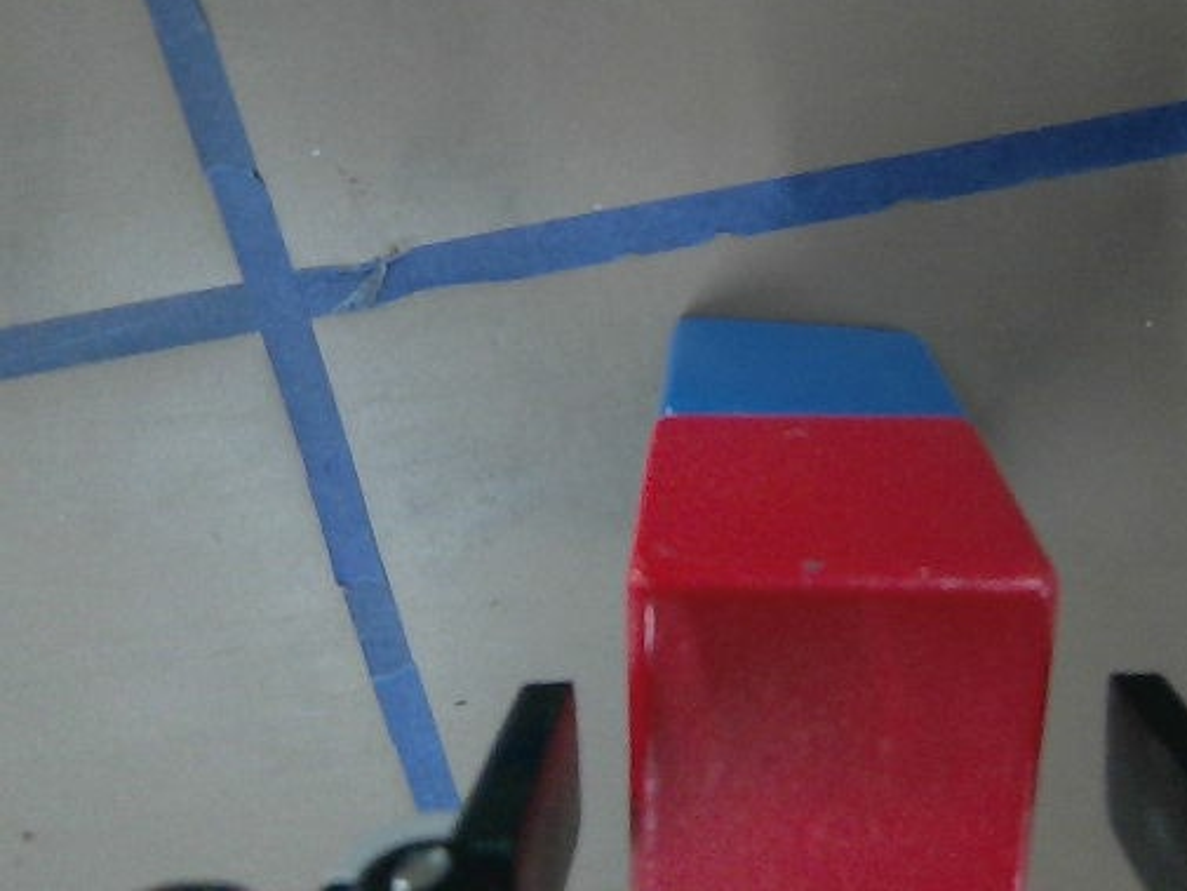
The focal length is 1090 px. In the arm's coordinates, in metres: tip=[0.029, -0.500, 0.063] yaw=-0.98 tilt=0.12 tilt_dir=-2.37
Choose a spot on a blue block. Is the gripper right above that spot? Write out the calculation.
Blue block: at (734, 367)
Where the gripper would land: (837, 720)
Error right in the picture ~ -0.014 m
Error up in the picture ~ 0.043 m
Picture right, in the arm's axes = (cos(yaw), sin(yaw)) = (cos(-0.98), sin(-0.98)) = (0.557, -0.830)
Picture up, in the arm's axes = (-sin(yaw), cos(yaw)) = (0.830, 0.557)
Move = error right * picture right + error up * picture up = -0.014 * (0.557, -0.830) + 0.043 * (0.830, 0.557) = (0.028, 0.036) m
New position = tip + move = (0.029, -0.500) + (0.028, 0.036) = (0.057, -0.464) m
Distance to move = sqrt(0.028**2 + 0.036**2) = 0.046 m
Lined up (within 0.02 m)? 0.046 >= 0.02, so no
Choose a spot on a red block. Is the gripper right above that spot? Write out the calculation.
Red block: at (842, 584)
Where the gripper would land: (837, 720)
Error right in the picture ~ -0.002 m
Error up in the picture ~ 0.037 m
Picture right, in the arm's axes = (cos(yaw), sin(yaw)) = (cos(-0.98), sin(-0.98)) = (0.557, -0.830)
Picture up, in the arm's axes = (-sin(yaw), cos(yaw)) = (0.830, 0.557)
Move = error right * picture right + error up * picture up = -0.002 * (0.557, -0.830) + 0.037 * (0.830, 0.557) = (0.030, 0.022) m
New position = tip + move = (0.029, -0.500) + (0.030, 0.022) = (0.059, -0.478) m
Distance to move = sqrt(0.030**2 + 0.022**2) = 0.037 m
Lined up (within 0.02 m)? 0.037 >= 0.02, so no
